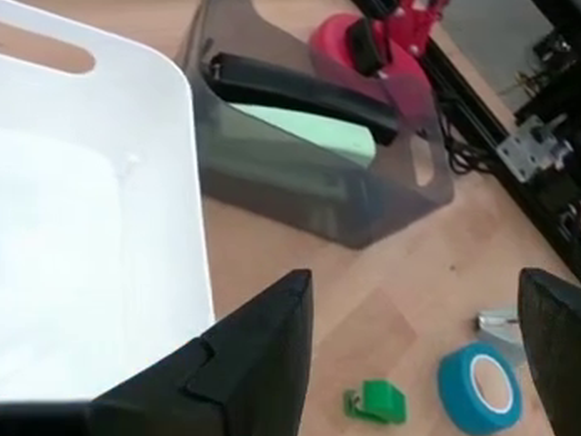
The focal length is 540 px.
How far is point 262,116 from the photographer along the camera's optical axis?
0.363 metres

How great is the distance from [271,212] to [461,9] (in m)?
3.204

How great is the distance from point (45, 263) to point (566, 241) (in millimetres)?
532

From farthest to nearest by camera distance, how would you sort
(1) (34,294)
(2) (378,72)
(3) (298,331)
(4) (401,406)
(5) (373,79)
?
(2) (378,72)
(5) (373,79)
(4) (401,406)
(1) (34,294)
(3) (298,331)

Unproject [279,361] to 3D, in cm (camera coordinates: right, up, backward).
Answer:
(-0.1, -2.1, -8.1)

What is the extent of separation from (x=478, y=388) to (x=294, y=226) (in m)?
0.172

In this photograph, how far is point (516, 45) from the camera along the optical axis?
314.3 centimetres

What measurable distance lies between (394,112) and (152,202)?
9.39 inches

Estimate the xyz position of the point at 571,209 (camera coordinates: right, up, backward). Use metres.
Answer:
(0.333, 0.009, -0.602)

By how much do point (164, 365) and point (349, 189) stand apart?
28.5 cm

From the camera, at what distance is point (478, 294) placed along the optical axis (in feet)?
1.537

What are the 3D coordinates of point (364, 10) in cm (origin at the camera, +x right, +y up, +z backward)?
(8.9, 24.9, -63.2)

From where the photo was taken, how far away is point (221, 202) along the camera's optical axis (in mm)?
366

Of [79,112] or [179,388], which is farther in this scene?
[79,112]

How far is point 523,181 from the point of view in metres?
0.598

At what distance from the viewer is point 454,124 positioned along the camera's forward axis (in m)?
0.612

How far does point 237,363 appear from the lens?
0.230 feet

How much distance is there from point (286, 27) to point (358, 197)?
24.7 cm

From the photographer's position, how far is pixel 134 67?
28.5 centimetres

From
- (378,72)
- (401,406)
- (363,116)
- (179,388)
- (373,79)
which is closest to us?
(179,388)

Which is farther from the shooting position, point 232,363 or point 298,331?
point 298,331

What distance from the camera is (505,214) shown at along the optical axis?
572mm

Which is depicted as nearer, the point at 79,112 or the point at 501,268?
the point at 79,112
